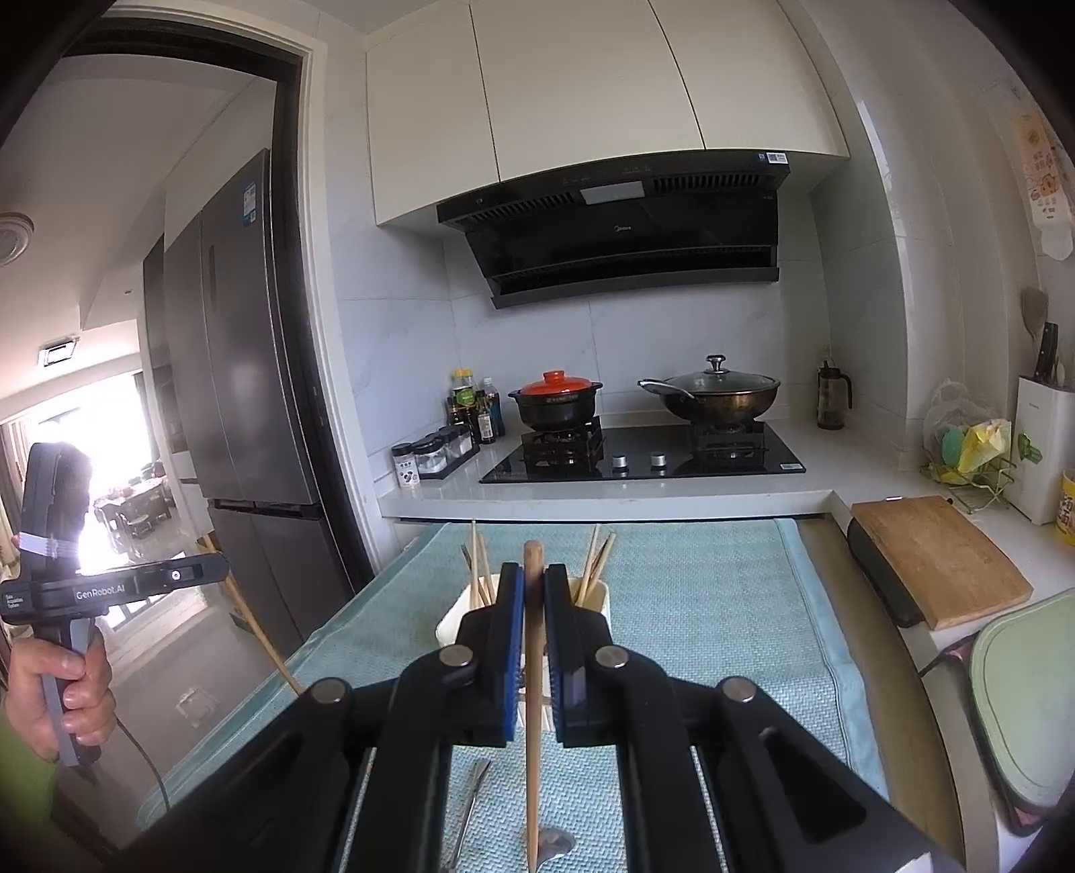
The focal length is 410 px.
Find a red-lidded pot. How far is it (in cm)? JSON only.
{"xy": [562, 401], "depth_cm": 101.2}
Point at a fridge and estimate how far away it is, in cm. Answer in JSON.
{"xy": [296, 571], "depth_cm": 114.4}
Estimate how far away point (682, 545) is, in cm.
67.8
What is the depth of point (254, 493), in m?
1.11
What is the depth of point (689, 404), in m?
0.87
